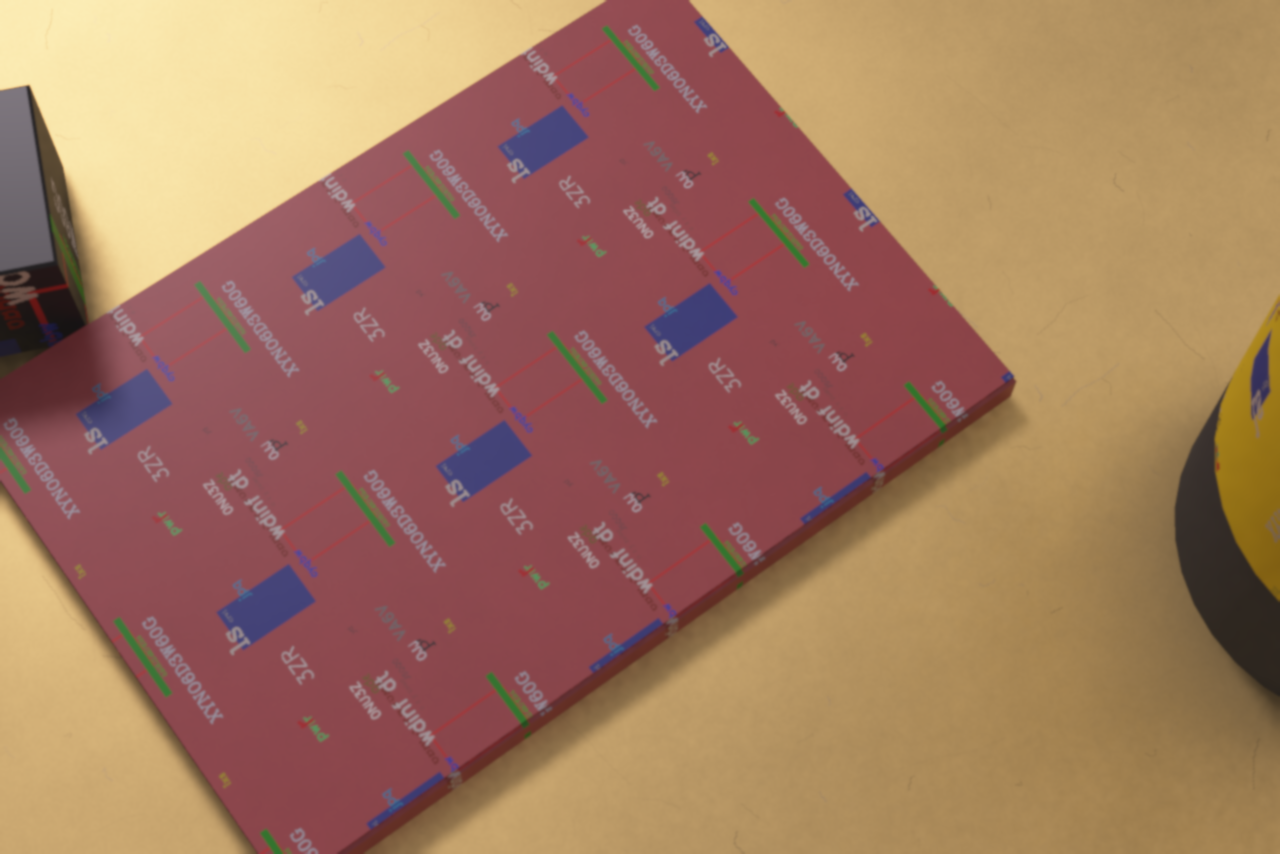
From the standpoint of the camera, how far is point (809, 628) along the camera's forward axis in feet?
1.78

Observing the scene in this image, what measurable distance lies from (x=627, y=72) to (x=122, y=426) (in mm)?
142

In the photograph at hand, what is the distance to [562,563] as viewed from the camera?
537 millimetres

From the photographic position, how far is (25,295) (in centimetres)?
53.9

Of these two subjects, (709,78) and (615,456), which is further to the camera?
(709,78)

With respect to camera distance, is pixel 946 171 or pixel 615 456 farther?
pixel 946 171

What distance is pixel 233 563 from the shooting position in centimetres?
53.6

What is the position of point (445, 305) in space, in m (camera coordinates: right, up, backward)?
(-0.043, 0.027, -0.560)

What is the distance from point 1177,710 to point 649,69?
18.9 centimetres

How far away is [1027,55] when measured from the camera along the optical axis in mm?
598

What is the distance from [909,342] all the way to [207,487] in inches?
6.20

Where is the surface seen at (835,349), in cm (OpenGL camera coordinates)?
(4.3, 1.7, -55.7)

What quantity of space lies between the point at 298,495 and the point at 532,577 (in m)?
0.05

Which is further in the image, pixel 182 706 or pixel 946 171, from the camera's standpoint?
pixel 946 171

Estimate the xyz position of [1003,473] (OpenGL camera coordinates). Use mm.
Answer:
(81, -10, -557)

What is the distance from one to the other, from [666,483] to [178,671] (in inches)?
4.38

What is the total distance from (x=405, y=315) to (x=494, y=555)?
60mm

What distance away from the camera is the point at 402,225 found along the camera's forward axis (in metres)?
0.57

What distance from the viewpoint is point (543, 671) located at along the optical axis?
0.53 m

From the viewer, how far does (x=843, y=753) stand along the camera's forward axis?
532 mm

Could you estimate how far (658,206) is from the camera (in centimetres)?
57.0
